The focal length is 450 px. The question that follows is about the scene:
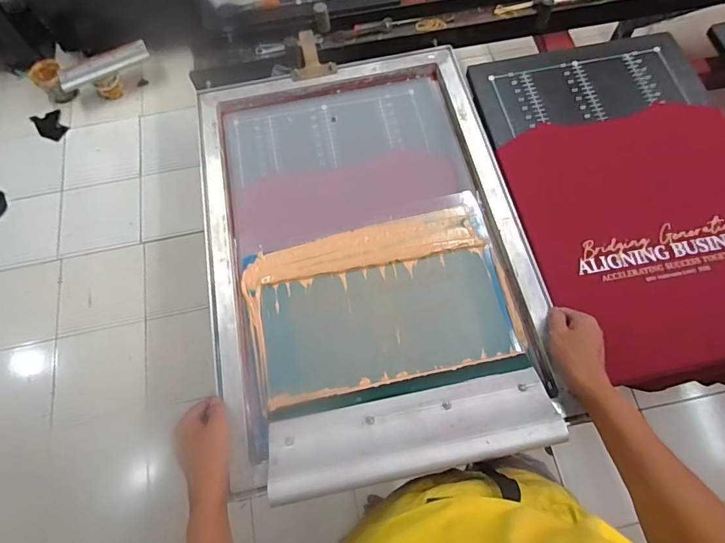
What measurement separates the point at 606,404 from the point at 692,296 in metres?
0.29

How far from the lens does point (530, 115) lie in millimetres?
779

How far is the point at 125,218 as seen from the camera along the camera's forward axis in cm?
164.5

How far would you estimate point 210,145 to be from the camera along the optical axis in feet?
2.45

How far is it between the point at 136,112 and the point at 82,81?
200 mm

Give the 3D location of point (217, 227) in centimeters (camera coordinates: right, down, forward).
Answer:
(-21.8, -6.7, 68.3)

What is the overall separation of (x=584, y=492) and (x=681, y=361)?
667 millimetres

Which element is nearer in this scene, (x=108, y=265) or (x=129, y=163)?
(x=108, y=265)

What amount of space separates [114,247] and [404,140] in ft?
4.12

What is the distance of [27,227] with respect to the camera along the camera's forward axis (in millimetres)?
1645

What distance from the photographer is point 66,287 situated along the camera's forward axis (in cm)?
153.8

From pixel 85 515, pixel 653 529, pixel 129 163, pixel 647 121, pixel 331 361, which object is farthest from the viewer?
pixel 129 163

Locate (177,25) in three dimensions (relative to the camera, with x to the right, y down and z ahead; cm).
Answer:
(-74.7, -99.8, 184.0)

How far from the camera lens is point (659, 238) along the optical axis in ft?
2.23

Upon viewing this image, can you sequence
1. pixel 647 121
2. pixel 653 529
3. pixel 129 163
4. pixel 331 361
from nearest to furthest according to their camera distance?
pixel 653 529 < pixel 331 361 < pixel 647 121 < pixel 129 163

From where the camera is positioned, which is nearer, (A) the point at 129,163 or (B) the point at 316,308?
(B) the point at 316,308

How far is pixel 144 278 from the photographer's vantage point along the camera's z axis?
156.2 centimetres

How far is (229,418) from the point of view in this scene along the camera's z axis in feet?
1.87

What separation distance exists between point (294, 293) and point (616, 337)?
1.737ft

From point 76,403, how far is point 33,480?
0.742ft

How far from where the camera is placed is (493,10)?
0.87 m

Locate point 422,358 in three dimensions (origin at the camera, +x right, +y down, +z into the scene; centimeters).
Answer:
(8.3, 12.0, 61.8)

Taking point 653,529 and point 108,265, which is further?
point 108,265
